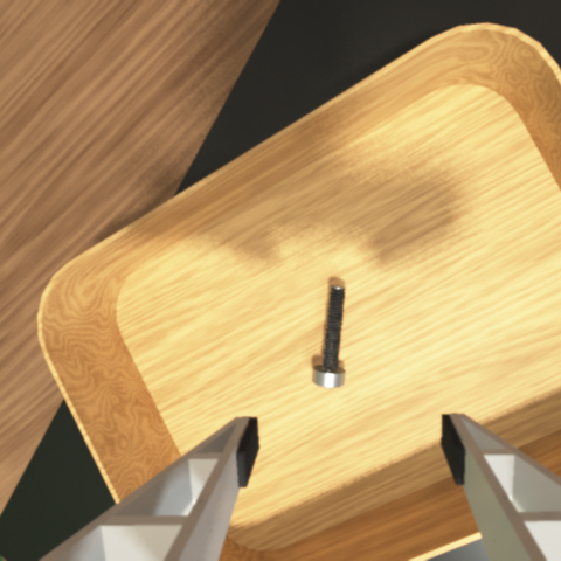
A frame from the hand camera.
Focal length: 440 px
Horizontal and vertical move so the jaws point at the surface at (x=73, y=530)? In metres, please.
left: 0.185 m / down: 0.159 m

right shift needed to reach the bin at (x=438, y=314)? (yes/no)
yes

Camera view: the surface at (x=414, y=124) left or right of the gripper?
right

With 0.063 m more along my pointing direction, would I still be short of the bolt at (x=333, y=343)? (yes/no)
yes

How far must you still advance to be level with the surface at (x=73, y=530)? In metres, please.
0.144 m

